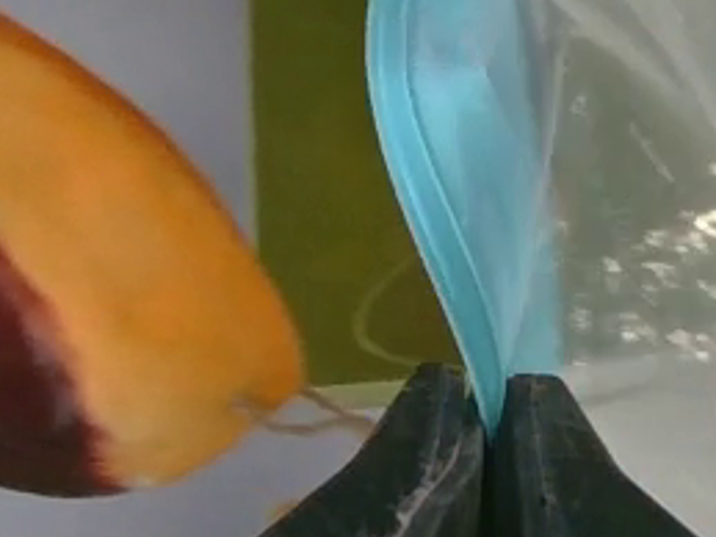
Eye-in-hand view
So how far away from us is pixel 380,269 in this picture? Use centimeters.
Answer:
Looks like 55.2 cm.
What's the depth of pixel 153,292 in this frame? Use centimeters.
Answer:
Roughly 20.0 cm from the viewpoint.
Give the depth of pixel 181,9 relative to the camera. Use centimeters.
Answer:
60.8 cm or so.
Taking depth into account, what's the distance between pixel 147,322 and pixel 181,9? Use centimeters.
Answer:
I get 43.3 cm.
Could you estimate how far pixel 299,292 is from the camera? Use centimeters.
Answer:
53.5 cm or so.
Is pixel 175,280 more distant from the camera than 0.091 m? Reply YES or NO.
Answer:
YES
